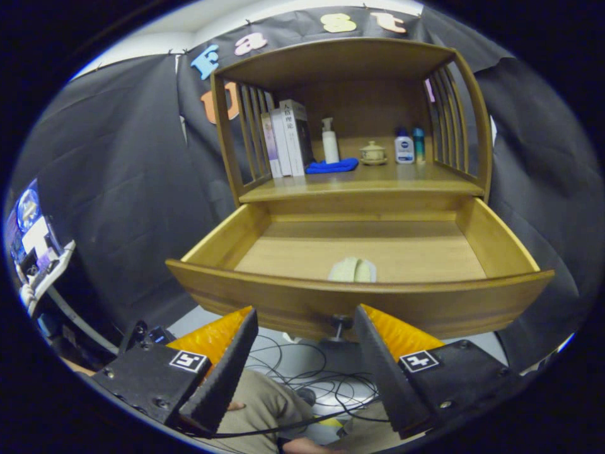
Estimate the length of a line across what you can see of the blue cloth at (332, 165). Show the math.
True size ≈ 16.4 cm
Edge pixels: (305, 169), (358, 163)
Apparent size = √((358 - 305)² + (169 - 163)²) = 53 px
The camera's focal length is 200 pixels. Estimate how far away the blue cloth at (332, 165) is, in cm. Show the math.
Distance from the camera = focal length · true size / apparent size = 200 · 16.4 / 53 = 61.9 cm
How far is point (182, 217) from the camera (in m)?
1.06
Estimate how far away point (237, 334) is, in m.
0.10
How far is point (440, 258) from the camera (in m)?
0.33
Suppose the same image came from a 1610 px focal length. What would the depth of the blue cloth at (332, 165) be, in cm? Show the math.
Distance from the camera = focal length · true size / apparent size = 1610 · 16.4 / 53 = 498.2 cm
